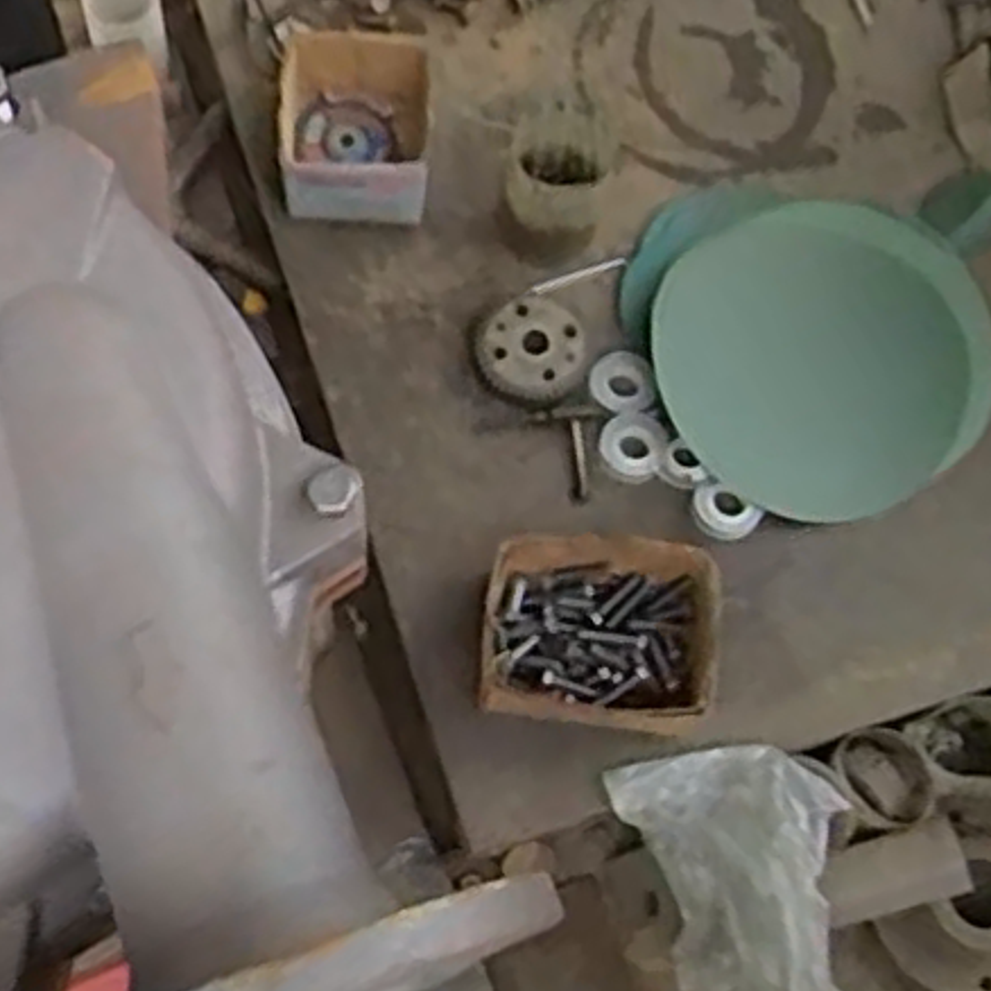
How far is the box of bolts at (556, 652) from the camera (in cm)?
107.0
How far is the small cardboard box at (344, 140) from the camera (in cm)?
120.1
